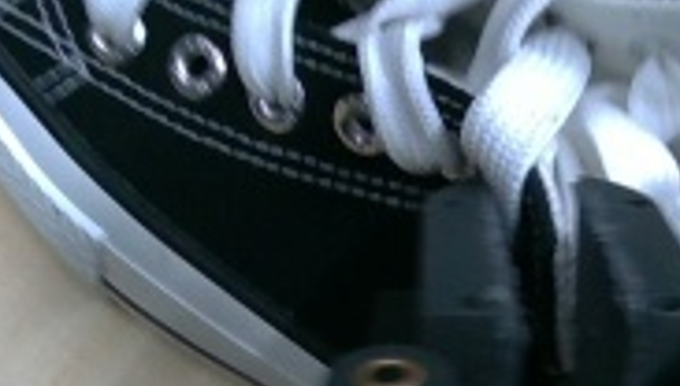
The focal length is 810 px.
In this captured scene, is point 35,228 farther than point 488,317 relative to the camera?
Yes

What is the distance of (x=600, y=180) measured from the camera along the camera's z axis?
96 millimetres

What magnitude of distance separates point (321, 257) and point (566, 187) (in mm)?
47

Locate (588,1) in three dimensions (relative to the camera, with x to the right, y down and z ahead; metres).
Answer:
(0.034, -0.026, 0.107)

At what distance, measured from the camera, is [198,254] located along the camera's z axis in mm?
136

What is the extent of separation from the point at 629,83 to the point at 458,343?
0.061 metres

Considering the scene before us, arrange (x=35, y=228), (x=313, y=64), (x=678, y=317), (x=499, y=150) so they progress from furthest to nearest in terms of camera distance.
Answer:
(x=35, y=228)
(x=313, y=64)
(x=499, y=150)
(x=678, y=317)

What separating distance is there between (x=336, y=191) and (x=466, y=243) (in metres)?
0.047

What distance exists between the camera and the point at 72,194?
145mm

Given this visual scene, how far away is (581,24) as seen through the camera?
0.110 meters

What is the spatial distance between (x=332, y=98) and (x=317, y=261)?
26mm

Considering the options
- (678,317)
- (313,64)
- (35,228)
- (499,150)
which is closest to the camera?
(678,317)

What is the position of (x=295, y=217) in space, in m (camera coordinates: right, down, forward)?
(-0.007, 0.004, 0.132)

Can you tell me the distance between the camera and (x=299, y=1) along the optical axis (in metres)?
0.134

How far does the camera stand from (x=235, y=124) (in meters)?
0.136

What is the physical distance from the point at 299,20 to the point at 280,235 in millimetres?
35

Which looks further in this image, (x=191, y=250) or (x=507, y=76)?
(x=191, y=250)

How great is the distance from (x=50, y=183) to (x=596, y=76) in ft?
0.305

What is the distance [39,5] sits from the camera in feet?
0.485

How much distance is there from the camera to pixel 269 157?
134mm

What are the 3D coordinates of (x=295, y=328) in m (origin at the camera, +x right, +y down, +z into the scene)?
(-0.007, 0.021, 0.131)

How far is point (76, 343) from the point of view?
6.41 inches

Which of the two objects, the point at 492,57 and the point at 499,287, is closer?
the point at 499,287
